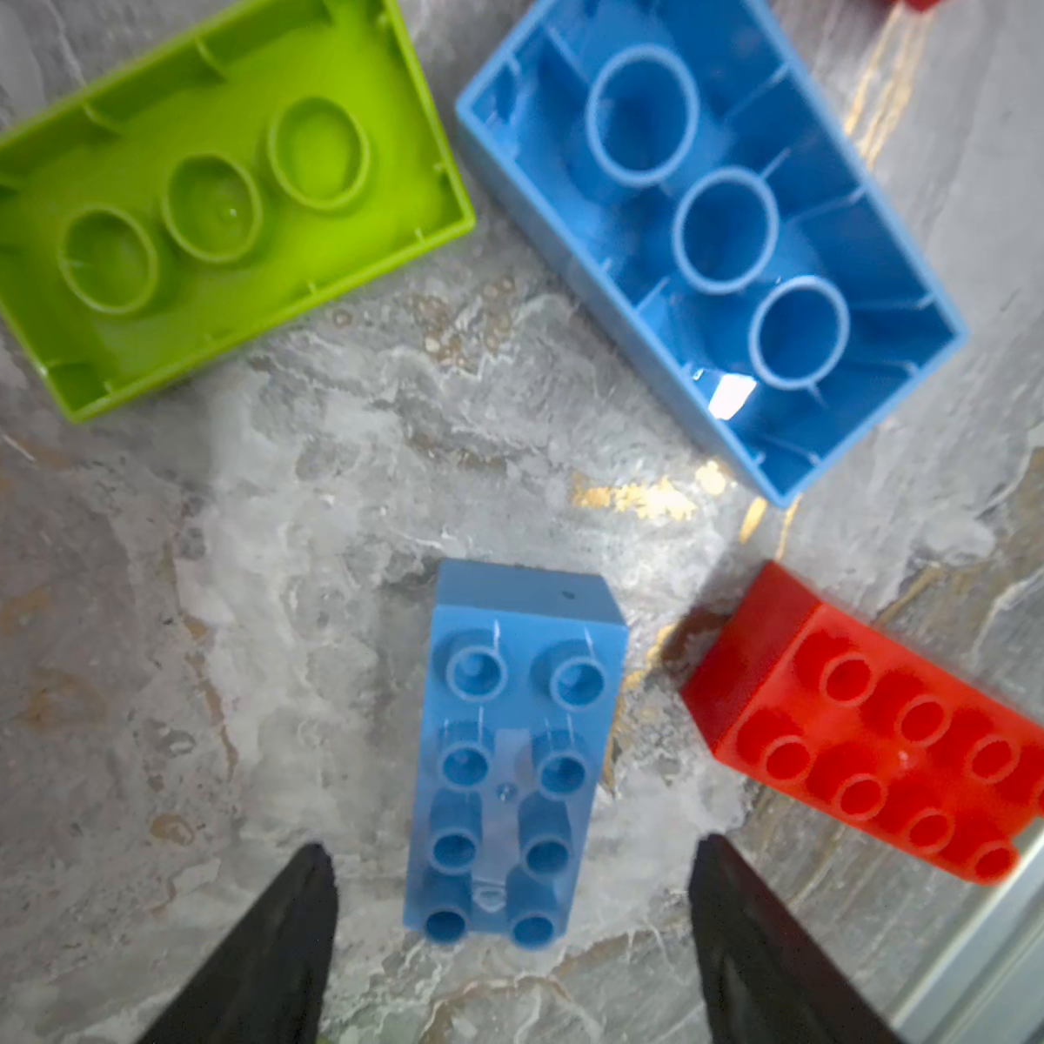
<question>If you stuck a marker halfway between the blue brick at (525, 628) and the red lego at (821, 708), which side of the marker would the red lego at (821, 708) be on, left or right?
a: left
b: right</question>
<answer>b: right</answer>
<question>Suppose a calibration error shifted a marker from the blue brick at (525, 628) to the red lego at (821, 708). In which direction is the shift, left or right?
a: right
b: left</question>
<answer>a: right</answer>
